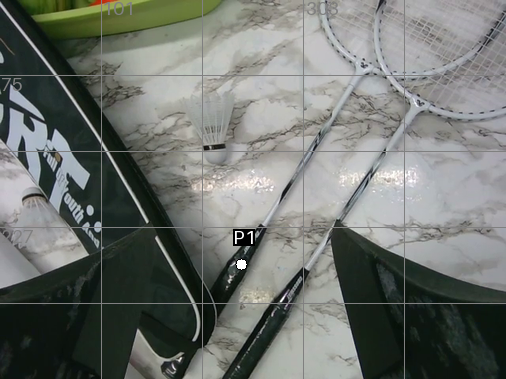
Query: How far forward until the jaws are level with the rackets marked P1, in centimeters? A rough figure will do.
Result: 8 cm
